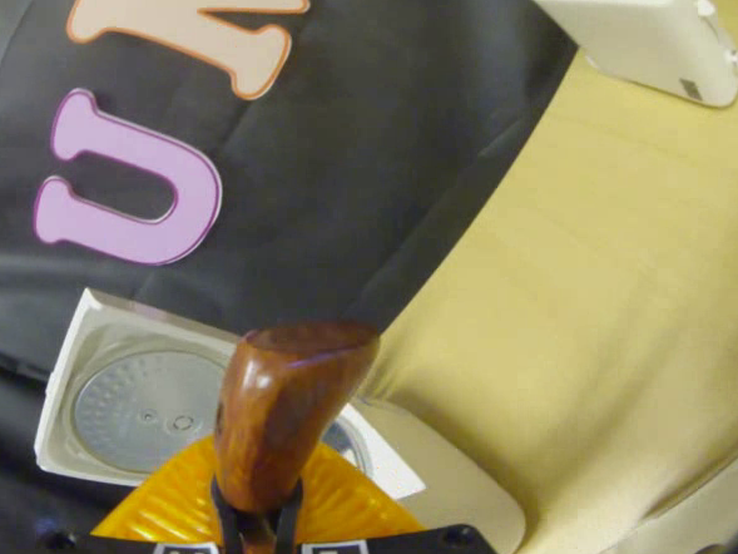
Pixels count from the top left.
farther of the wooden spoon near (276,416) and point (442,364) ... point (442,364)
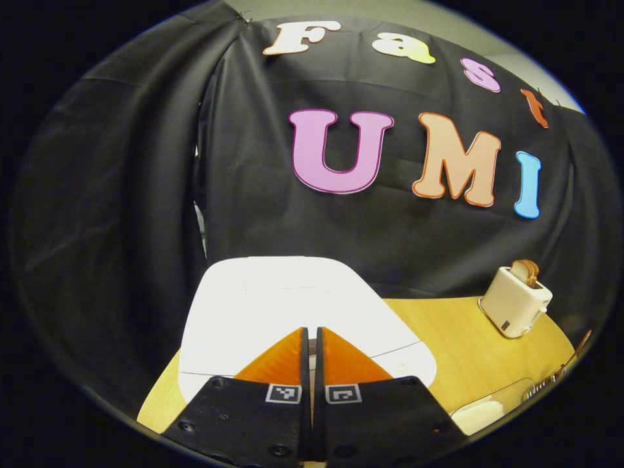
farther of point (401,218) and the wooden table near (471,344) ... point (401,218)
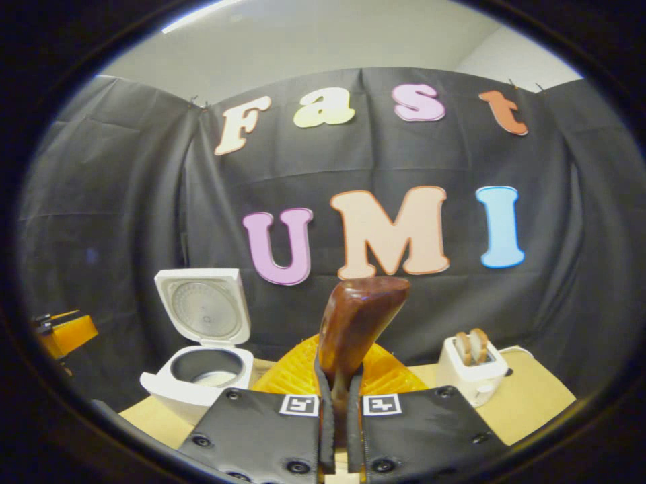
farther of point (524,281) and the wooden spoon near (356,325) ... point (524,281)
